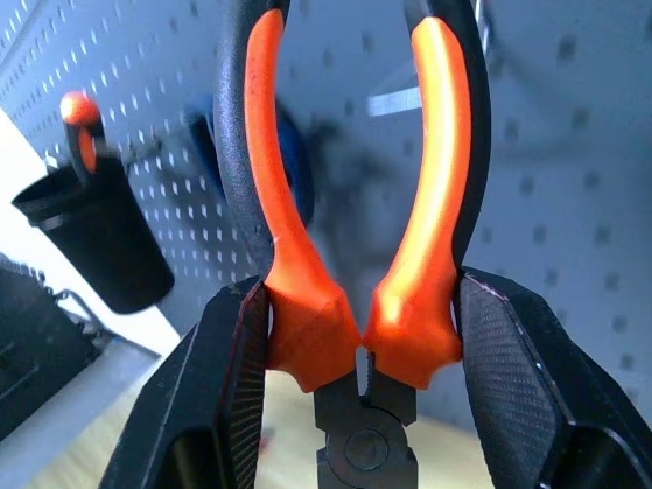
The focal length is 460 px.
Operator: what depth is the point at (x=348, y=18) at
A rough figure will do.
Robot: 22 centimeters
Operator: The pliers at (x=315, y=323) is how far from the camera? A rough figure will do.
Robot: 9 centimeters
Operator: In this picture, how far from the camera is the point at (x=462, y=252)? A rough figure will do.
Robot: 9 centimeters
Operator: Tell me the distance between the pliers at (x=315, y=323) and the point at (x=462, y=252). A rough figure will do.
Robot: 3 centimeters
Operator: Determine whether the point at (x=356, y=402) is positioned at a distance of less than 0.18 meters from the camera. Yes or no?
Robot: yes
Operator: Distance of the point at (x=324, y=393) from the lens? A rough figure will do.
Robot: 9 centimeters
